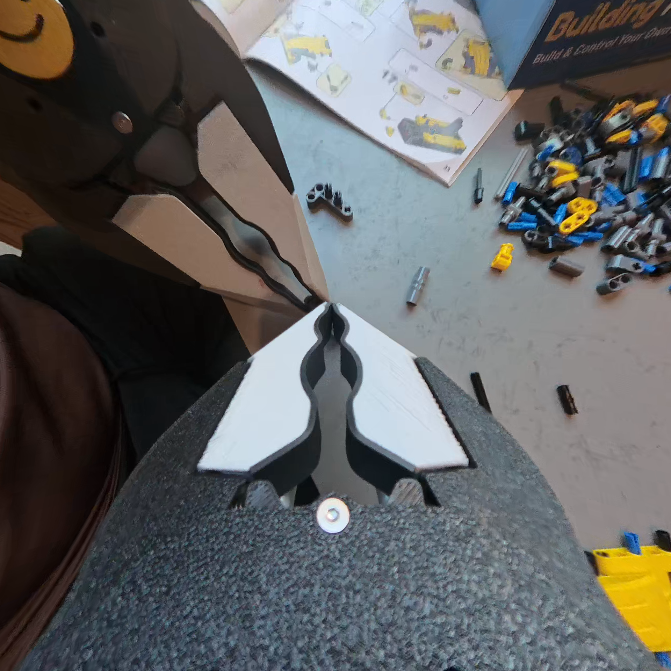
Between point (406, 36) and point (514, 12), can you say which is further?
point (406, 36)

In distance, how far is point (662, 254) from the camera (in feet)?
0.555

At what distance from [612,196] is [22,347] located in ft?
1.421

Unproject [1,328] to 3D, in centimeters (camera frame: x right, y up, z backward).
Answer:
(-25.3, 0.5, -21.3)

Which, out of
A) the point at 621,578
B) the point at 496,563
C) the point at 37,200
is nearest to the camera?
the point at 496,563

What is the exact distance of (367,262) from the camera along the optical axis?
18.1 cm

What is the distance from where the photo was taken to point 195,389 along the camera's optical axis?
0.299 meters

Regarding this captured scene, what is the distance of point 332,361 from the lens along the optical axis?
0.170 metres

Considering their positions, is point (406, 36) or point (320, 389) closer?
point (320, 389)

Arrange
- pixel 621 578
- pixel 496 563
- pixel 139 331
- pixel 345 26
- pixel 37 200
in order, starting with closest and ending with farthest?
pixel 496 563, pixel 37 200, pixel 621 578, pixel 345 26, pixel 139 331

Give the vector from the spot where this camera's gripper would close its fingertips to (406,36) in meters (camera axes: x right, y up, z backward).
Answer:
(0.052, 0.202, -0.050)

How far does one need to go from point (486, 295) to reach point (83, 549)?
35.8cm

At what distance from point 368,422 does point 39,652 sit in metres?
0.065

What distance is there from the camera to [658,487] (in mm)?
150

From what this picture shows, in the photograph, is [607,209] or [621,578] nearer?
[621,578]

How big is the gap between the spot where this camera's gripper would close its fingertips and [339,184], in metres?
0.097

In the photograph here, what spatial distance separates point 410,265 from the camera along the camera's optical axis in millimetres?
179

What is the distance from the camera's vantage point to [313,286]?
0.153m

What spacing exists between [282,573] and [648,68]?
351 mm

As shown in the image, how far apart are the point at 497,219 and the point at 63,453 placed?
14.03 inches

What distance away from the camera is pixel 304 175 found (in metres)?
0.193

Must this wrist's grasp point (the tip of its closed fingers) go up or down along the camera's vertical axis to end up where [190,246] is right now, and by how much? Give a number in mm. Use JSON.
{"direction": "up", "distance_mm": 25}

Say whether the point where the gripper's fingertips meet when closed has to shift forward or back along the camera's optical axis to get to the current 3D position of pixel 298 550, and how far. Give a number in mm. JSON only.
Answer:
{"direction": "back", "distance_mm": 106}

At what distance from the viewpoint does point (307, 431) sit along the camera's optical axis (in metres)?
0.071

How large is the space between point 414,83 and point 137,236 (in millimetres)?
211

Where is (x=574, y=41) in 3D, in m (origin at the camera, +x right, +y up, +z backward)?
(0.144, 0.177, -0.170)

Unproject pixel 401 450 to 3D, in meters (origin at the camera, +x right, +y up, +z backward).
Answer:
(0.016, -0.028, -0.068)
